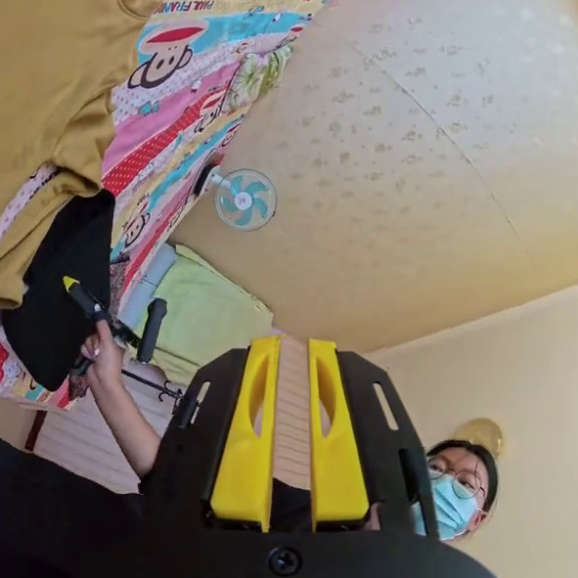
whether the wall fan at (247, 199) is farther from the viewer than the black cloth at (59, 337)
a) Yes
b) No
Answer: a) Yes
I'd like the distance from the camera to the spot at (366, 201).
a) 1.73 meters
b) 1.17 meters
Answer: a) 1.73 meters
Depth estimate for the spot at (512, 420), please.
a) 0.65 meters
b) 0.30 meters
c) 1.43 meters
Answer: c) 1.43 meters
